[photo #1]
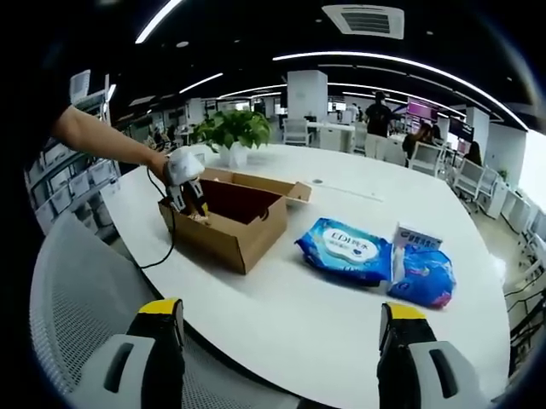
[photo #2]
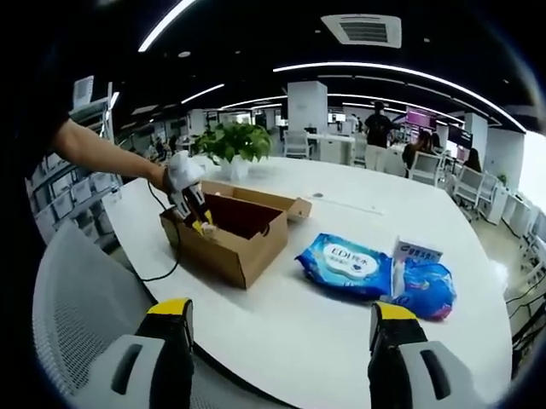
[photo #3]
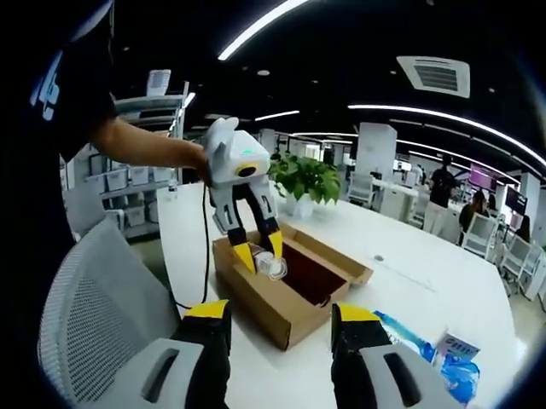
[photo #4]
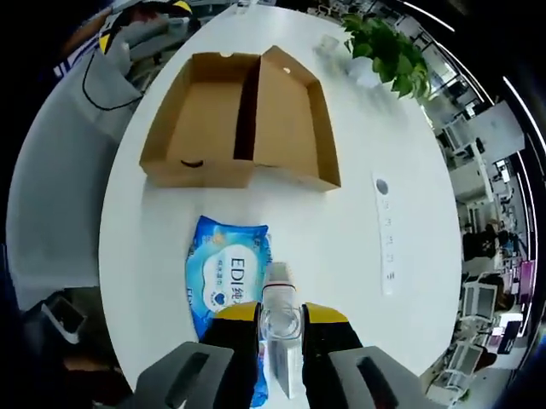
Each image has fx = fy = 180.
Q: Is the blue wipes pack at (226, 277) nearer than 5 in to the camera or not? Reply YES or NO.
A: NO
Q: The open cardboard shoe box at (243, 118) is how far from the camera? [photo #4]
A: 12.2 in
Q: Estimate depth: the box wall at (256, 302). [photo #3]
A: 11.2 in
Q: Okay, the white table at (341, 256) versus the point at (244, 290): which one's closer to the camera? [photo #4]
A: The point at (244, 290)
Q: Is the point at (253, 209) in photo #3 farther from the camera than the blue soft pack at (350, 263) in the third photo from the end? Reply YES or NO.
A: NO
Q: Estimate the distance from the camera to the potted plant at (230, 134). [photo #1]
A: 27.3 in
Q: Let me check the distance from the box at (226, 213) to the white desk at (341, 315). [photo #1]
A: 14.8 in
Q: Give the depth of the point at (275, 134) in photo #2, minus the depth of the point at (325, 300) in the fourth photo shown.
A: 186.7 in
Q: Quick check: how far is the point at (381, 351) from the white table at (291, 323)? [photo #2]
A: 8.6 in
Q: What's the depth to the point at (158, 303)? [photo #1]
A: 3.2 in
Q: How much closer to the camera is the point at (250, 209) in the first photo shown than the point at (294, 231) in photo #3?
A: 7.2 in
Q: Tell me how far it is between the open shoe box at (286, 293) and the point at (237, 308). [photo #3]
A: 4.6 in
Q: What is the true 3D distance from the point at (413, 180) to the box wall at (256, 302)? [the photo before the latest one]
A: 220.8 in
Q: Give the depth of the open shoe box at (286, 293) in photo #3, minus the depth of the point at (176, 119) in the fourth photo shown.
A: 4.7 in
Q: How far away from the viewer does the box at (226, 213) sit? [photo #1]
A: 18.8 in
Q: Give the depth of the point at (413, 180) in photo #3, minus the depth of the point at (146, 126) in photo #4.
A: 152.2 in
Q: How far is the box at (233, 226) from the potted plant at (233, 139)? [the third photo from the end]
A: 18.8 in
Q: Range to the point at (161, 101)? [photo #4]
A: 10.9 in
